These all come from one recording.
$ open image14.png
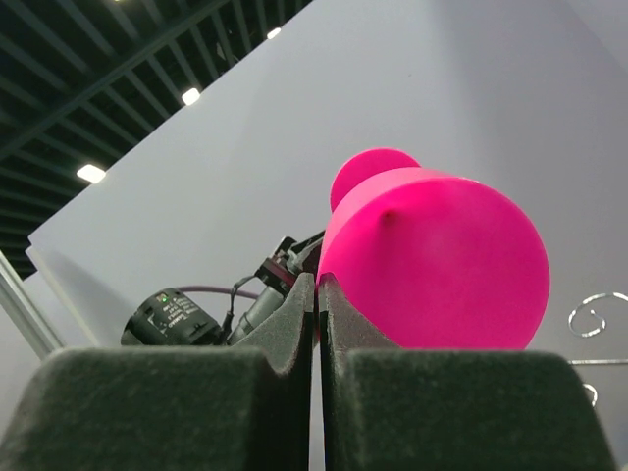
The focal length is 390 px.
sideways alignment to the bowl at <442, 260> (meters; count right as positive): 0.050
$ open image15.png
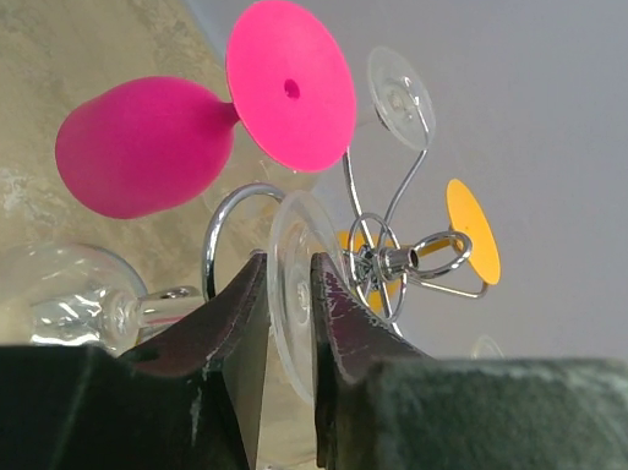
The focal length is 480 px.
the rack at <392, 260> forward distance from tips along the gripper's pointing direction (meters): 0.048
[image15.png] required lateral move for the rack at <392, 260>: right
